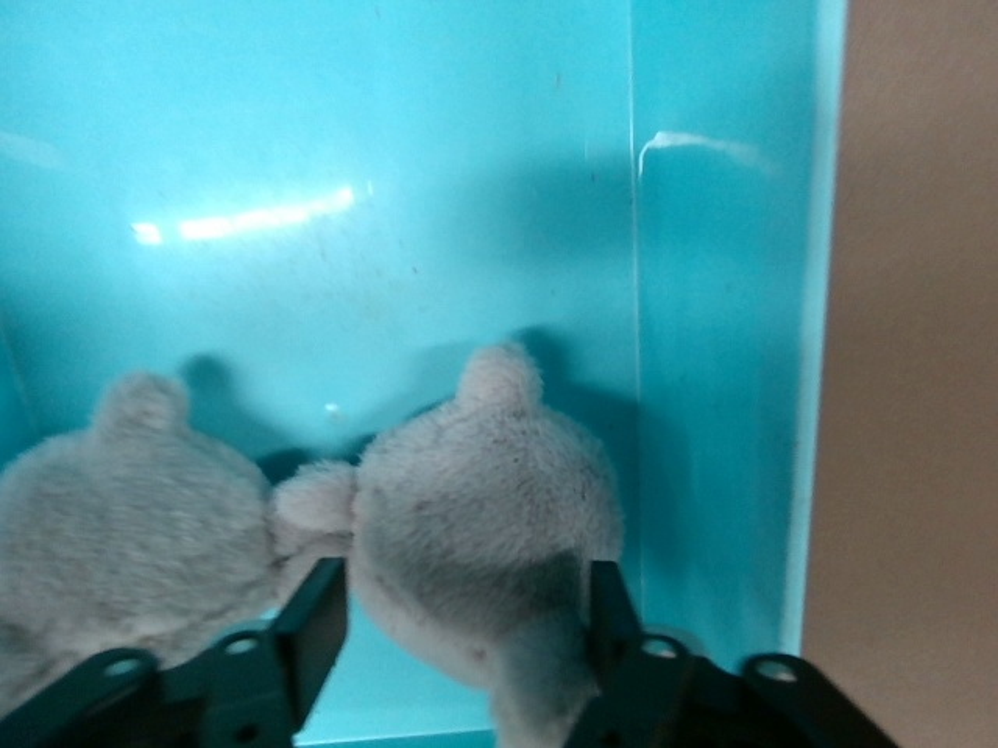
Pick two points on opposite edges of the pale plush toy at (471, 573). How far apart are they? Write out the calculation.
Actual span ≈ 8.0 cm
Edges: (393, 637), (607, 463)
Span in pixels = sqrt((607 - 393)^2 + (637 - 463)^2) = 276 px
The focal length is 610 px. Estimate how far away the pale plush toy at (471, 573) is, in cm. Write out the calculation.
Distance = focal length * actual span / span in pixels = 610 * 8.0 / 276 = 17.7 cm
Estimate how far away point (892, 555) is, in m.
0.246
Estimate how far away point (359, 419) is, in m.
0.219
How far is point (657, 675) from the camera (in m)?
0.105
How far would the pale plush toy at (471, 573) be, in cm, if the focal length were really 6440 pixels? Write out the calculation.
Distance = focal length * actual span / span in pixels = 6440 * 8.0 / 276 = 186.7 cm
